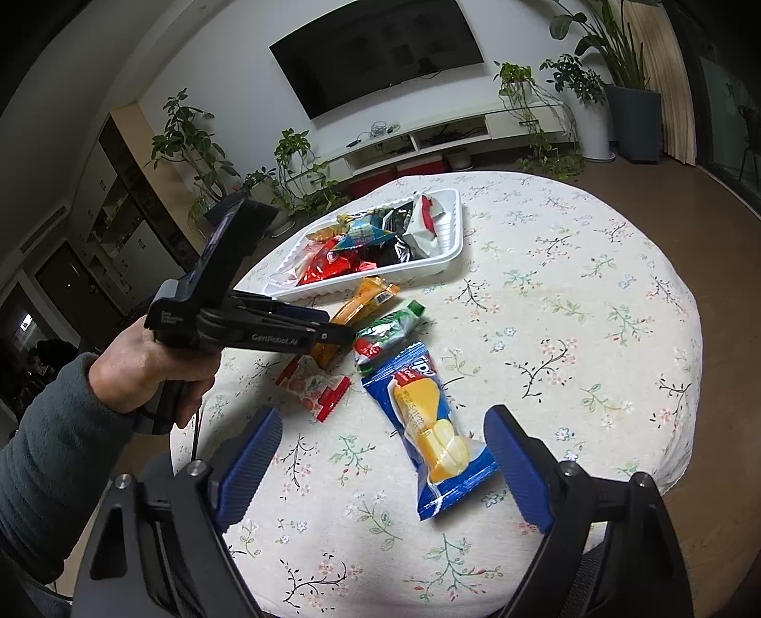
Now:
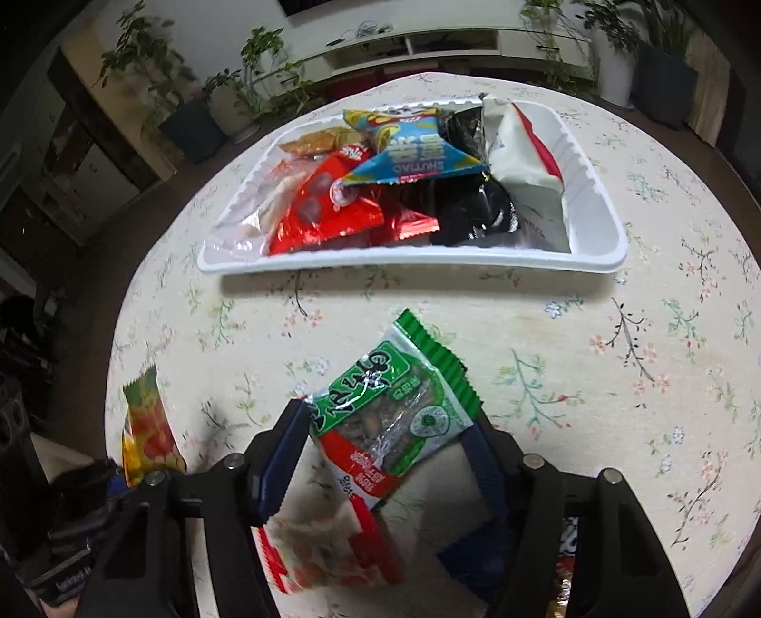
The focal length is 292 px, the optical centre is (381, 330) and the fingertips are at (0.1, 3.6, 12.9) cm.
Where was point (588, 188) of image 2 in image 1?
[452, 229]
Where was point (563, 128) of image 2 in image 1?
[457, 200]
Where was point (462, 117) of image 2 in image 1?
[398, 210]
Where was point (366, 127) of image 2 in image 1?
[344, 224]
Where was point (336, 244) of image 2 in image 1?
[329, 278]
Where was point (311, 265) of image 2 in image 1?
[317, 286]
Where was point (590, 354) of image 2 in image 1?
[444, 304]
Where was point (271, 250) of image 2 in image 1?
[300, 283]
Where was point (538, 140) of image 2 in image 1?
[427, 213]
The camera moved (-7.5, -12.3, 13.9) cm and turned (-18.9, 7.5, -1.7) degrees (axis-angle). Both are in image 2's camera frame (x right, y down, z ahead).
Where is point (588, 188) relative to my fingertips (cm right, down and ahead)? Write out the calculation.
Match in image 1: (452, 229)
Lens distortion: too large to triangulate
Depth by eye ≈ 12.8 cm
Right of the camera ≈ 12.6 cm
Down from the camera ≈ -8.7 cm
Offset = (right, down, depth) − fingertips = (12.6, -8.7, 12.8) − (0.1, 3.6, 12.9) = (12.5, -12.3, -0.1) cm
Between the fingers? no
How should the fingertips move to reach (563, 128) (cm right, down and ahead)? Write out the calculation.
Match in image 1: (457, 200)
Lens distortion: too large to triangulate
Depth by eye ≈ 14.9 cm
Right of the camera ≈ 14.0 cm
Down from the camera ≈ -15.5 cm
Offset = (right, down, depth) − fingertips = (14.0, -15.5, 14.9) − (0.1, 3.6, 12.9) = (13.9, -19.1, 2.0) cm
Between the fingers? no
